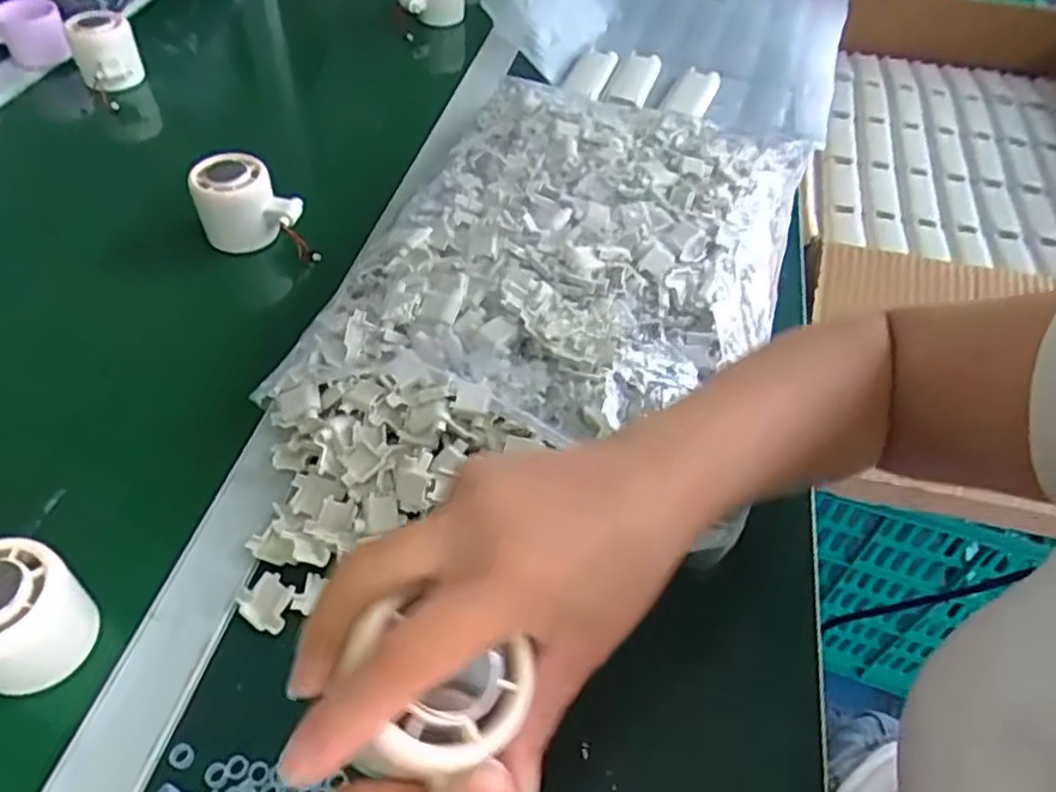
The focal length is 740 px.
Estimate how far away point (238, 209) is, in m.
0.533
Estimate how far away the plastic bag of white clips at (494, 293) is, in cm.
52.0
